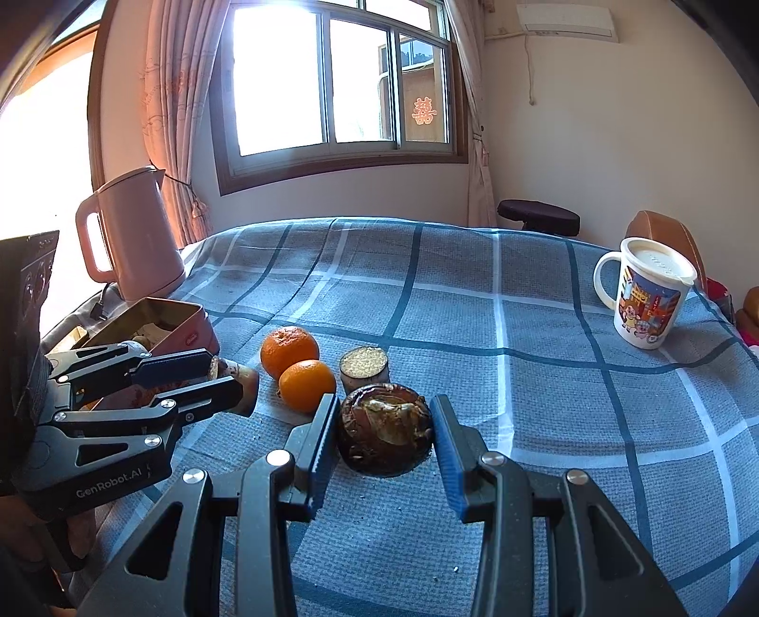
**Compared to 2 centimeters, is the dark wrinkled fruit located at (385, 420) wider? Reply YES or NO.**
YES

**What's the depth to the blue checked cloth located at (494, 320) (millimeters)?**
The camera is 283 millimeters from the blue checked cloth located at (494, 320).

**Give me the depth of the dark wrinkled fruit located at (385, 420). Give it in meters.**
Roughly 0.102 meters.

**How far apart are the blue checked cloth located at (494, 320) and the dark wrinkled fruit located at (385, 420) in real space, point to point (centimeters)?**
Just about 21.7 centimeters.

